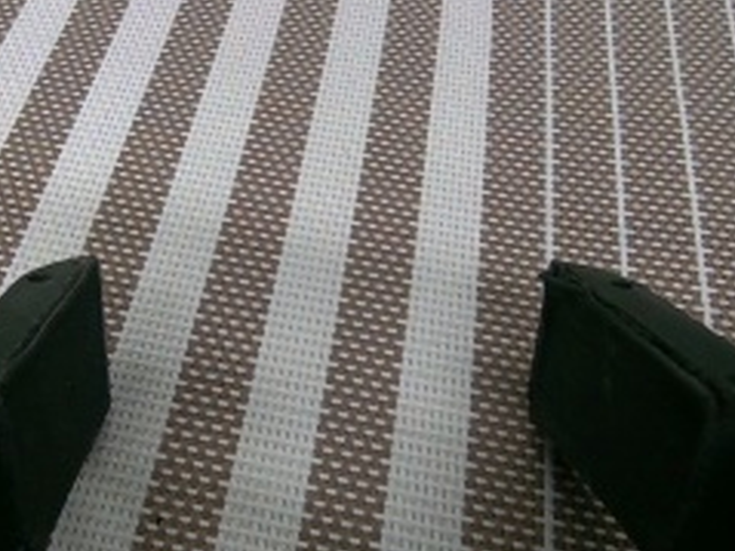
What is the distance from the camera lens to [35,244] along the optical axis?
0.11 meters

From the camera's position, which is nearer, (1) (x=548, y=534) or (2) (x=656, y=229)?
(1) (x=548, y=534)

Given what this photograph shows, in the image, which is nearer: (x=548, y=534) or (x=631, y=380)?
(x=631, y=380)

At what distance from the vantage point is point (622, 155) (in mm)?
140

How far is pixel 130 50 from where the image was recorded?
0.14m

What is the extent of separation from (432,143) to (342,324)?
44 millimetres

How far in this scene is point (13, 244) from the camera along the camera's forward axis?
0.360 ft

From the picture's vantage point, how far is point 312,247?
0.12 meters

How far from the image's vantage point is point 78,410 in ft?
0.25

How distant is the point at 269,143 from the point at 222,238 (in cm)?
2.3

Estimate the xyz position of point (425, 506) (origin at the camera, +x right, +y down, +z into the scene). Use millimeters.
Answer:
(8, 34, 100)

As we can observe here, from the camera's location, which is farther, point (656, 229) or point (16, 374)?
point (656, 229)

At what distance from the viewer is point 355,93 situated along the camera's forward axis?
0.14 m

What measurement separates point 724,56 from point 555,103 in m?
0.04

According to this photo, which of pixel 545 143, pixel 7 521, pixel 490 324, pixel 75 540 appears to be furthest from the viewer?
pixel 545 143

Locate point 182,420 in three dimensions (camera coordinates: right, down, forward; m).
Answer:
(-0.028, 0.022, 0.100)

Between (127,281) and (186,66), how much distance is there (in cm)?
5.2

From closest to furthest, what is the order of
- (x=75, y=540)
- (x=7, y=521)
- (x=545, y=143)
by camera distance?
(x=7, y=521) → (x=75, y=540) → (x=545, y=143)

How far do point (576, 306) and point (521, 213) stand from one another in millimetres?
46

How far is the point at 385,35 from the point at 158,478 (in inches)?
4.09

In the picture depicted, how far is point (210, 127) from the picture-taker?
0.13 m

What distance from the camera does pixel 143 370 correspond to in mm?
103

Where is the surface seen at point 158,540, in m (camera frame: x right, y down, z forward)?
(-0.030, 0.038, 0.091)
